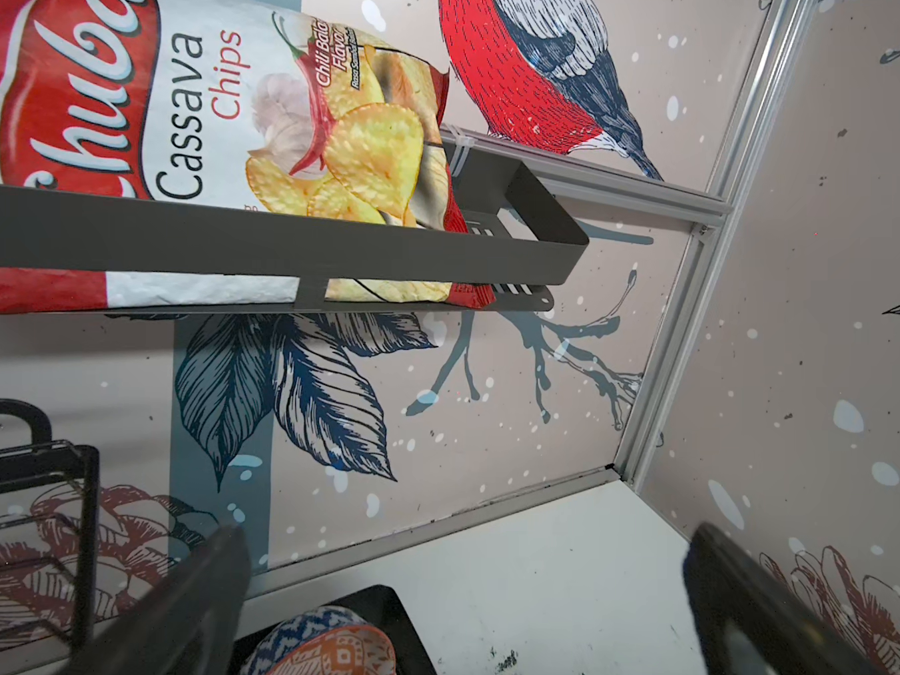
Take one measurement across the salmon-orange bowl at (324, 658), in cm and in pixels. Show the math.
Actual size ~ 9.8 cm
Edge pixels: (254, 651), (394, 651)
Apparent size = 394 - 254 = 140 px
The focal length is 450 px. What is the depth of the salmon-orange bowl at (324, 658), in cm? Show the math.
Depth = focal length * actual size / apparent size = 450 * 9.8 / 140 = 31.5 cm
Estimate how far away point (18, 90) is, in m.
0.191
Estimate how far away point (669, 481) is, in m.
0.727
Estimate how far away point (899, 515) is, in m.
0.492
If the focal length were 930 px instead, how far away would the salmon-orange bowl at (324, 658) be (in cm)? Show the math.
Depth = focal length * actual size / apparent size = 930 * 9.8 / 140 = 65.1 cm
